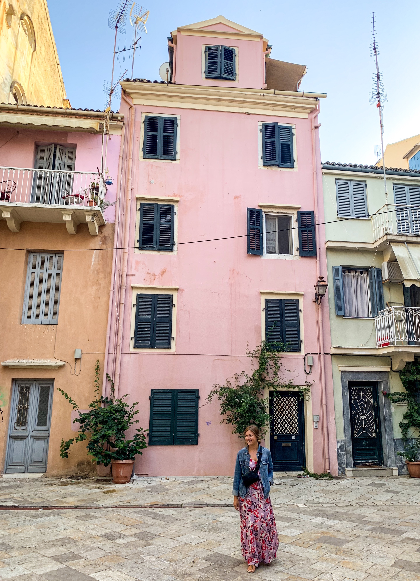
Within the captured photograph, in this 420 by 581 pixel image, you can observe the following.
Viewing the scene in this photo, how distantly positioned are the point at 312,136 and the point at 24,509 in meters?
12.2

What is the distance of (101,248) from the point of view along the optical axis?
12297 millimetres

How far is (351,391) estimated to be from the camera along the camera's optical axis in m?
12.6

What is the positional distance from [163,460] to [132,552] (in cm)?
559

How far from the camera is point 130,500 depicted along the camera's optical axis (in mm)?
8820

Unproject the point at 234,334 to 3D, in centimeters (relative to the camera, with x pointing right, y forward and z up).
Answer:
(66, 1225, -118)

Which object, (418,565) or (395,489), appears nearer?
(418,565)

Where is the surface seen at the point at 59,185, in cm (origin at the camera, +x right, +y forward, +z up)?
(-421, 1272, 295)

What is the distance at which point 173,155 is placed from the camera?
1311 centimetres

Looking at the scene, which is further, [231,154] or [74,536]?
[231,154]

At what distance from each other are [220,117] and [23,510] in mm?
11219

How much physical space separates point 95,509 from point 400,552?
5034mm

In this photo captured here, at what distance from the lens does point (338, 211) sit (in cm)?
1351

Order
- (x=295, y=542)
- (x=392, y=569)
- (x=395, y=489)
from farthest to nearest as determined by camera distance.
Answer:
1. (x=395, y=489)
2. (x=295, y=542)
3. (x=392, y=569)

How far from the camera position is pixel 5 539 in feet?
20.6

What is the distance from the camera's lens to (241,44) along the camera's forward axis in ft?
47.4

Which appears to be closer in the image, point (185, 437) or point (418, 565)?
point (418, 565)

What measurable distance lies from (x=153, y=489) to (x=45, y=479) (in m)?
2.78

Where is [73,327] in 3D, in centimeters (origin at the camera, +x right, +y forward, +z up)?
(-355, 1174, -96)

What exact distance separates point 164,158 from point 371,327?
25.0ft

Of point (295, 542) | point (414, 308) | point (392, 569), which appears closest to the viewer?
point (392, 569)

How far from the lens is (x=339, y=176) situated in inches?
543

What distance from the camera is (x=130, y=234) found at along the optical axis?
12.5 meters
